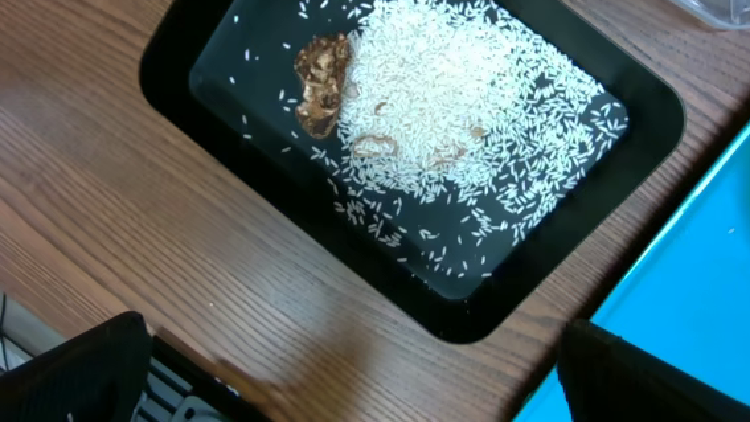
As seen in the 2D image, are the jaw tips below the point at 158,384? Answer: No.
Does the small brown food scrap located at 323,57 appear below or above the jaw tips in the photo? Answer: In the photo, the small brown food scrap located at 323,57 is above the jaw tips.
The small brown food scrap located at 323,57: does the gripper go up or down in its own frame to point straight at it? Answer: Go up.
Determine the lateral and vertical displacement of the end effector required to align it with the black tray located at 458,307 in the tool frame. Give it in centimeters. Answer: Shift 6.9 cm right and 12.9 cm down.
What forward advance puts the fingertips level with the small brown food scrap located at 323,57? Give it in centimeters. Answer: Approximately 18.9 cm.
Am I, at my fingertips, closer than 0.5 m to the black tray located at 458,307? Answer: Yes
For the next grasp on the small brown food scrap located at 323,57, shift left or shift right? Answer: Going by the photo, left.
